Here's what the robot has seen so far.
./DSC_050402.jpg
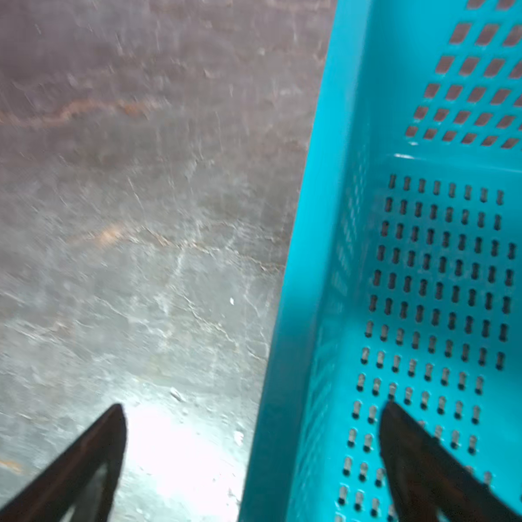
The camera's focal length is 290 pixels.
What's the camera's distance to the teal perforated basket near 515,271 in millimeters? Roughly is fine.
I'd say 174 mm.

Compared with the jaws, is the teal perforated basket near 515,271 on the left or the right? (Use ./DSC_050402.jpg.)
My answer: right.

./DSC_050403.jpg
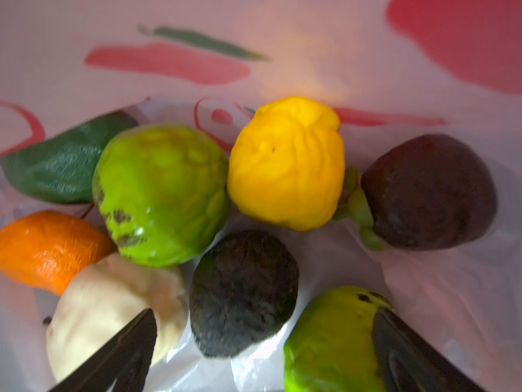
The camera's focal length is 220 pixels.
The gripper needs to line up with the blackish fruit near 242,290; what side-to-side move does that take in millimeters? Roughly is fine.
It's 8 mm left.

